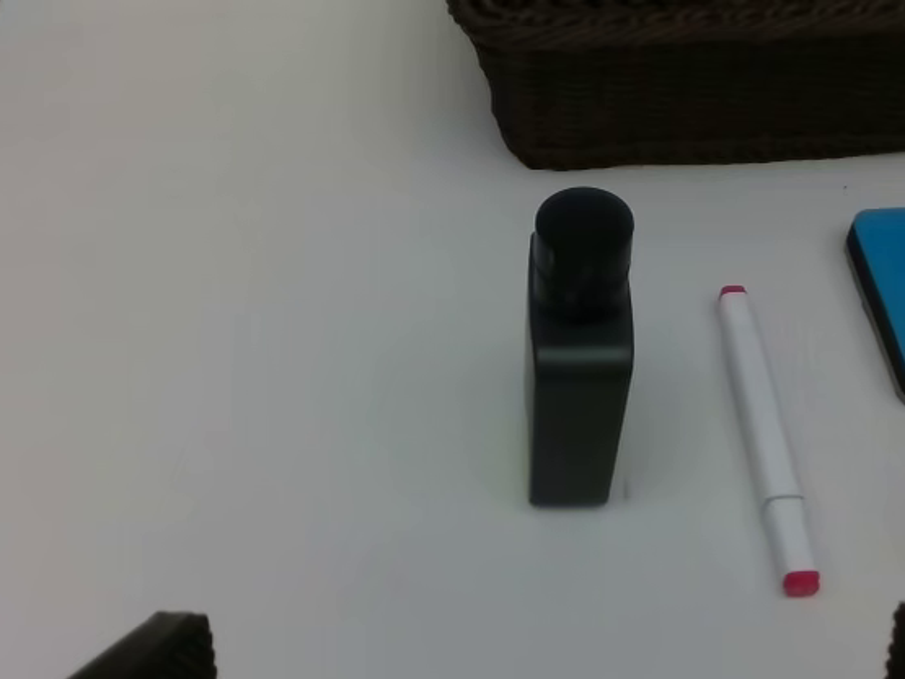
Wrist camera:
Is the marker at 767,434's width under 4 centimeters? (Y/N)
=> Y
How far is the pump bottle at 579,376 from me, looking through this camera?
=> I'd say 33.3 centimeters.
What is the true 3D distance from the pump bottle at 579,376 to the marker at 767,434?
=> I'd say 12.4 centimeters.
